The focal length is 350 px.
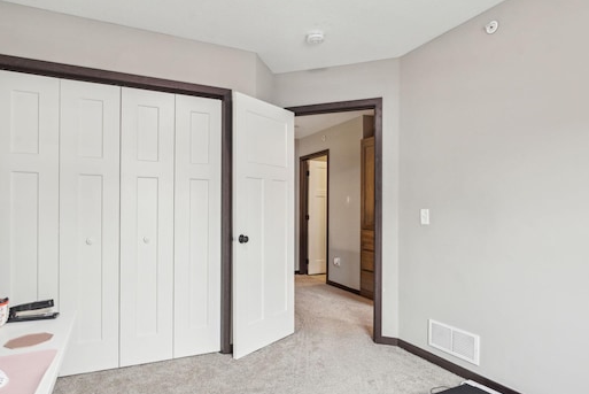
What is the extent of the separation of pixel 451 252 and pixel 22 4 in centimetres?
328

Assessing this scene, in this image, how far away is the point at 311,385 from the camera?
88.3 inches

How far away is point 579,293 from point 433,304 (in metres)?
0.96

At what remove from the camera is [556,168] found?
2058 millimetres

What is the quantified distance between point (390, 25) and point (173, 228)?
2.12m

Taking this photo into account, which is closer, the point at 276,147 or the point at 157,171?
the point at 157,171

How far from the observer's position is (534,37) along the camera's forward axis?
2.18 m

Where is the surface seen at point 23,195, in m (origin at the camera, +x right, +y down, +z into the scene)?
(-1.75, -0.01, 2.16)

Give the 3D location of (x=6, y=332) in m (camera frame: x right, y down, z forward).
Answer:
(-1.03, 0.48, 1.16)

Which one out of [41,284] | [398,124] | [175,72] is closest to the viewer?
[41,284]

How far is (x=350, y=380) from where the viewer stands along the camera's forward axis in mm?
2336

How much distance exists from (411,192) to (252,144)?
134cm

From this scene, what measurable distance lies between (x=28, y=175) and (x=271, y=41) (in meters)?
1.95

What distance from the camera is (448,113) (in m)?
2.69

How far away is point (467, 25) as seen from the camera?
2560mm

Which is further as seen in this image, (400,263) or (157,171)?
(400,263)

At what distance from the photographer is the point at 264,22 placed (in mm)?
2495

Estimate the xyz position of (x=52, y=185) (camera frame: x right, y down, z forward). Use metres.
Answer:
(-1.61, -0.08, 2.24)

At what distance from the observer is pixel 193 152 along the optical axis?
269 centimetres

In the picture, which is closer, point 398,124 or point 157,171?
point 157,171

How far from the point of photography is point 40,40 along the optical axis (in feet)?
7.25

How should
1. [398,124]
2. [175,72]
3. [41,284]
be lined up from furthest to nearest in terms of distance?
[398,124] > [175,72] > [41,284]

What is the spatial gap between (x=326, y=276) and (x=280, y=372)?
10.8ft
